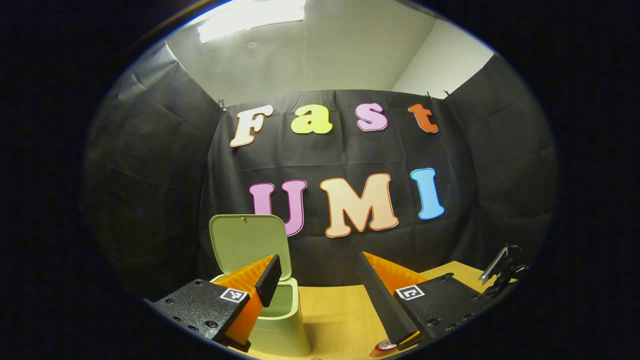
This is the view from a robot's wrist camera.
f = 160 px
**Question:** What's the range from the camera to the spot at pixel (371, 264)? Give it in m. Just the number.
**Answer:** 0.116

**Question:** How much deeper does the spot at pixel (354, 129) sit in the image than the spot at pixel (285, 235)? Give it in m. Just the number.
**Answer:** 0.484

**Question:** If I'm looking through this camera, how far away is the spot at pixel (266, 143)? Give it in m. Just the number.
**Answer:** 0.808

